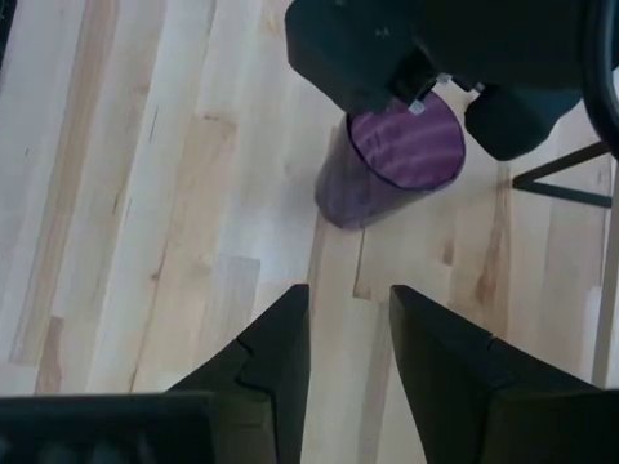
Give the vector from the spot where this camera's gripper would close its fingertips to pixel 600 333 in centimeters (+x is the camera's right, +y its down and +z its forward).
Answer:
(16.5, 4.3, 14.2)

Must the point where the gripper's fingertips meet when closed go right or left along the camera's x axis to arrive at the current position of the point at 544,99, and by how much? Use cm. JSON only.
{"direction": "right", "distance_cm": 9.4}

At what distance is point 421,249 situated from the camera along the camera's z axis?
1.287 feet

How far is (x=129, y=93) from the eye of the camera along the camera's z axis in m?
0.401

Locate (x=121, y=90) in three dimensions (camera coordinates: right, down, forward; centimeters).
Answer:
(-17.8, -13.4, 40.1)

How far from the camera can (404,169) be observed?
1.043 feet

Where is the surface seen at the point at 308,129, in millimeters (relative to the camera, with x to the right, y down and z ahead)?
(0, -98, 401)

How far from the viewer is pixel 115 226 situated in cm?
38.9

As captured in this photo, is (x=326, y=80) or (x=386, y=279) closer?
(x=326, y=80)

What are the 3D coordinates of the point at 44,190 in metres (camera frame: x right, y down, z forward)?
(-0.245, -0.039, 0.391)

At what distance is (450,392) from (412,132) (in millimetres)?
267

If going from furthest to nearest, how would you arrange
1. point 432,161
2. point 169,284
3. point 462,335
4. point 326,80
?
point 169,284 → point 432,161 → point 326,80 → point 462,335

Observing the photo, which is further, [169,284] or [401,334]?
[169,284]

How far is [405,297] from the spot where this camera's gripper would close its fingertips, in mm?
14

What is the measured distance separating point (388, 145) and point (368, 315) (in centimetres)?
15.6

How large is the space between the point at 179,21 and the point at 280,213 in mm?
212

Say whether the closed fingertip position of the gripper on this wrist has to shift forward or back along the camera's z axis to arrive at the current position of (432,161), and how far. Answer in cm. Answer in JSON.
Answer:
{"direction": "forward", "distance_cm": 19.4}

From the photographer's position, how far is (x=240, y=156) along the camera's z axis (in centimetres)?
39.7

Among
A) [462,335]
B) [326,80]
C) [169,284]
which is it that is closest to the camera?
[462,335]

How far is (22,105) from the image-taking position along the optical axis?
39.8cm

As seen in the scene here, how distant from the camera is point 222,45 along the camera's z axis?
1.335 feet

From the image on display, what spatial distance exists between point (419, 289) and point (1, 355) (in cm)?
38.1

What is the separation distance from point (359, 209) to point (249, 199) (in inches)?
4.48

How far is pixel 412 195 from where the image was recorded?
0.903ft

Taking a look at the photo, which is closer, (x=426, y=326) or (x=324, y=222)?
(x=426, y=326)

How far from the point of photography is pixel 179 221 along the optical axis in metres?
0.391

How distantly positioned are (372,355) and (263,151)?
21.4 centimetres
